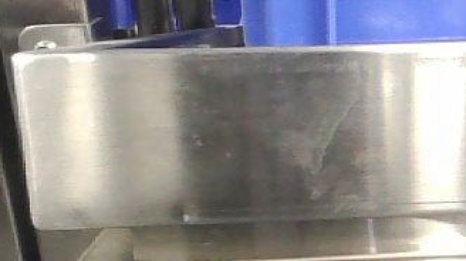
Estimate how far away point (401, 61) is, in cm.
27.0
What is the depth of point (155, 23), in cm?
104.7
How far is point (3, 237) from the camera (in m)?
0.413
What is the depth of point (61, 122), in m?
0.269
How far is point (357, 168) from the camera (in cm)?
28.0
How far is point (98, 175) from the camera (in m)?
0.274
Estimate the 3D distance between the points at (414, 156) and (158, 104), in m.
0.102
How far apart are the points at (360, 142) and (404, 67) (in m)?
0.034
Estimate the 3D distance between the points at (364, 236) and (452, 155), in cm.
6.1
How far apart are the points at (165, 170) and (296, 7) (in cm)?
8.3
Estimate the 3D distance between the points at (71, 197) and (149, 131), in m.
0.041
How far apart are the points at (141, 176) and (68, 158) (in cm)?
2.8
